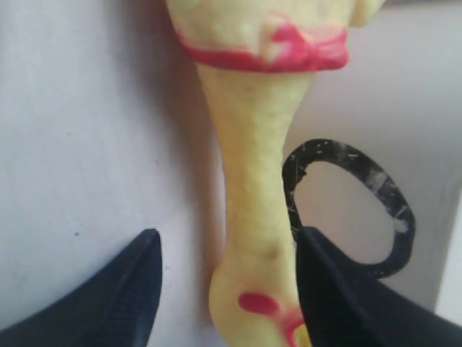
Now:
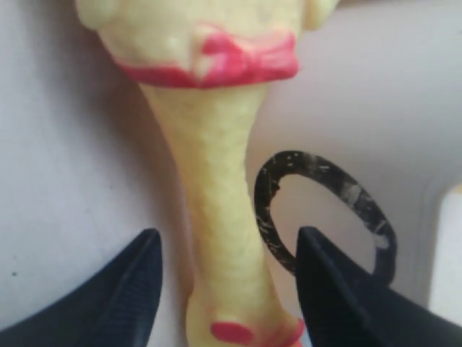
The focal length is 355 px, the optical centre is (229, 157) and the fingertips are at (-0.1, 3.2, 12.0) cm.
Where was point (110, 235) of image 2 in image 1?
[154, 206]
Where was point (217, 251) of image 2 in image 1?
[252, 226]
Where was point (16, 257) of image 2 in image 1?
[79, 219]
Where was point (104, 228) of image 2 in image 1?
[149, 200]
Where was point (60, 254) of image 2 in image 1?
[113, 220]
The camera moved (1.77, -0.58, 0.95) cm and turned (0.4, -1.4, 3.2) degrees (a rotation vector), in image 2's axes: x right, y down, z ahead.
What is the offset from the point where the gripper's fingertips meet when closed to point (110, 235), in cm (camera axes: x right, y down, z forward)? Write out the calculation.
In image 1: (154, 206)
Lens distortion: small
With the camera's turn undone = (154, 206) rotated by (-0.4, 1.4, -3.2) degrees = (166, 212)
Disparity in x = 166 - 110 = 56 px
Pixels from centre = 166 - 229 = -63 px
Depth = (focal length * move right - pixels from centre * move ahead) / disparity = (355 * 1.77 - (-63) * 0.95) / 56 = (628.35 - (-59.85)) / 56 = 688.2 / 56 = 12.3 cm
Right of the camera = (x - centre x) * depth / focal length = (110 - 229) * 12.3 / 355 = -4.1 cm
Down from the camera = (y - centre y) * depth / focal length = (235 - 157) * 12.3 / 355 = 2.7 cm
From the fingertips = (right, down, depth) - fingertips = (-4.1, 2.7, 12.3) - (-0.1, 3.2, 12.0) = (-4.0, -0.5, 0.3) cm
Between the fingers? maybe
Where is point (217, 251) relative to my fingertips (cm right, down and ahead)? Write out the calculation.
In image 1: (252, 226)
Lens distortion: small
With the camera's turn undone = (252, 226) rotated by (-0.4, 1.4, -3.2) degrees = (265, 227)
Disparity in x = 265 - 217 = 48 px
Pixels from centre = 265 - 229 = 36 px
Depth = (focal length * move right - pixels from centre * move ahead) / disparity = (355 * 1.77 - 36 * 0.95) / 48 = (628.35 - 34.2) / 48 = 594.15 / 48 = 12.4 cm
Right of the camera = (x - centre x) * depth / focal length = (217 - 229) * 12.4 / 355 = -0.4 cm
Down from the camera = (y - centre y) * depth / focal length = (251 - 157) * 12.4 / 355 = 3.3 cm
From the fingertips = (right, down, depth) - fingertips = (-0.4, 3.3, 12.4) - (-0.1, 3.2, 12.0) = (-0.3, 0.1, 0.4) cm
Between the fingers? yes
